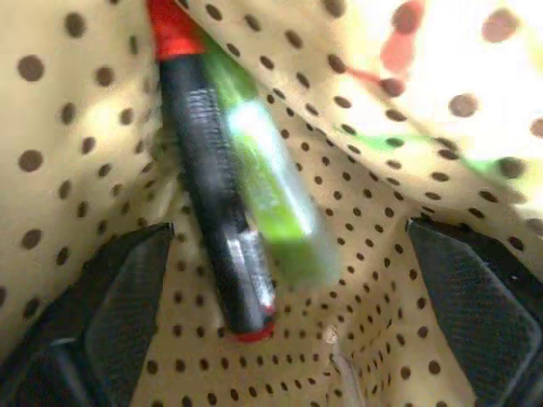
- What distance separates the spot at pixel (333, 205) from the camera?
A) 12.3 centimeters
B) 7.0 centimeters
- A)
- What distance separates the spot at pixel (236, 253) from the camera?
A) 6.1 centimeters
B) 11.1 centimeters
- B)
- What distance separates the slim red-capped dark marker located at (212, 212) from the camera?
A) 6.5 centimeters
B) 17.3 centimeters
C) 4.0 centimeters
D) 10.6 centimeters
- D)
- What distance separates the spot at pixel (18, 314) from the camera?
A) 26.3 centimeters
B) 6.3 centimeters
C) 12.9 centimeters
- B)
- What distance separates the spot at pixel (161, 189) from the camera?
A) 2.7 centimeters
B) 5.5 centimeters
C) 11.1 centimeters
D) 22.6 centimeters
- C)
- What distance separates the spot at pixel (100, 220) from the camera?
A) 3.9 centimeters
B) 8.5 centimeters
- B)
